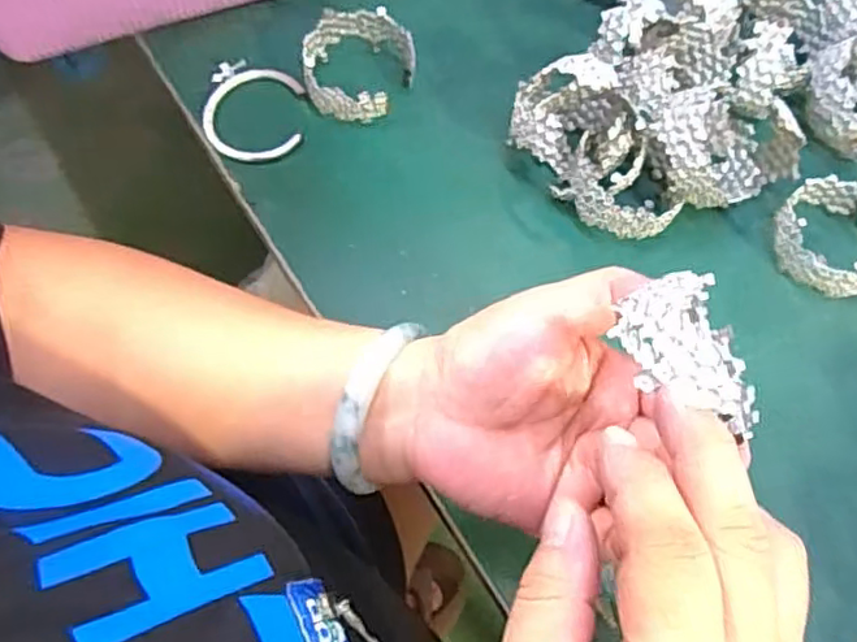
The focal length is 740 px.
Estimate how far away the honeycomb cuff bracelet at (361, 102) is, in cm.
41.8
